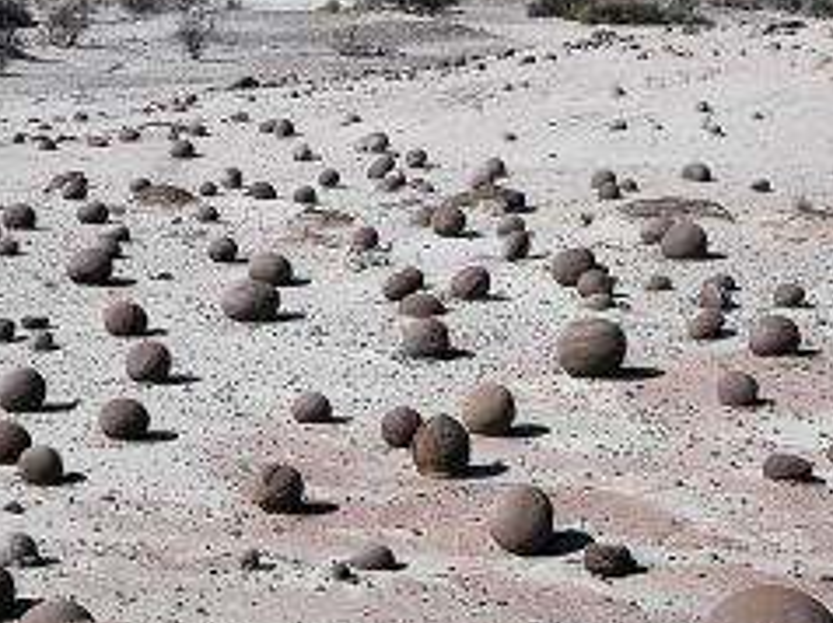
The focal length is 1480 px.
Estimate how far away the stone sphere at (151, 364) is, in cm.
906.6
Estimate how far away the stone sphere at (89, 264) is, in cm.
1166.4
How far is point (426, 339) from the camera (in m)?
9.551
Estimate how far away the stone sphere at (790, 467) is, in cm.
728.1
